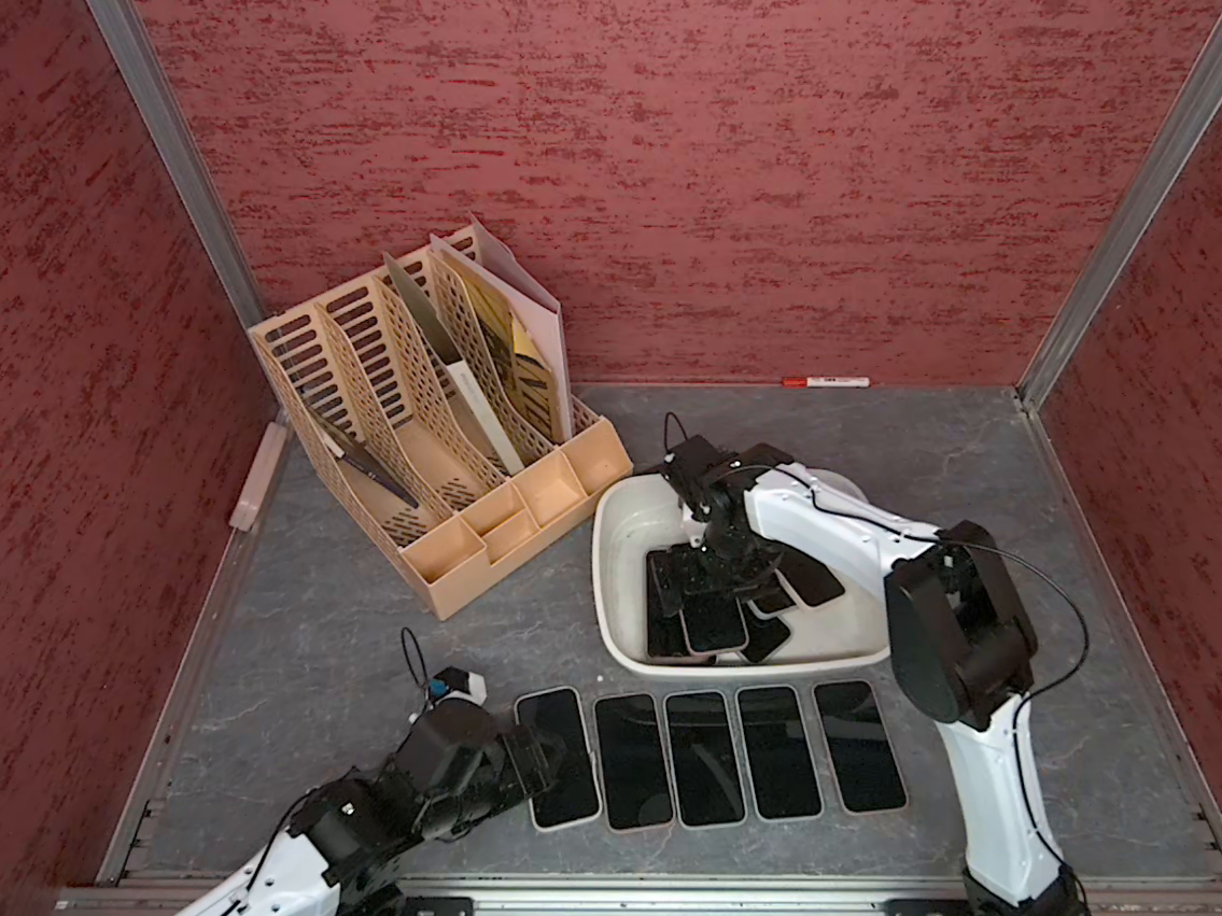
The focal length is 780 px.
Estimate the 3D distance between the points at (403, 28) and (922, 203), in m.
0.669
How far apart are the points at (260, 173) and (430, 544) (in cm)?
51.8
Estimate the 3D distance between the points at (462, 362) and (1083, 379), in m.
0.907
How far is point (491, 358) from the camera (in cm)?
104.7
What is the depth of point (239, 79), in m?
0.895
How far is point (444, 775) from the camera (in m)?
0.649
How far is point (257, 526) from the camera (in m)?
1.085
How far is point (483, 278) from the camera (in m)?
0.943
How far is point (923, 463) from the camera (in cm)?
115.0
